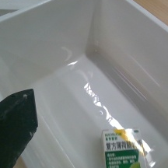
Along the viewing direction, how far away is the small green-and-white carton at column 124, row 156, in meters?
0.192 meters
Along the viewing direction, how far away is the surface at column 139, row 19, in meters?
0.219 meters
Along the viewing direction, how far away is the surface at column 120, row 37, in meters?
0.267 meters
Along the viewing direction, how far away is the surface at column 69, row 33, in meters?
0.268 meters
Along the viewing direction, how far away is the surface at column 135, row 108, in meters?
0.265 meters
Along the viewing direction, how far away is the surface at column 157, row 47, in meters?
0.217 meters
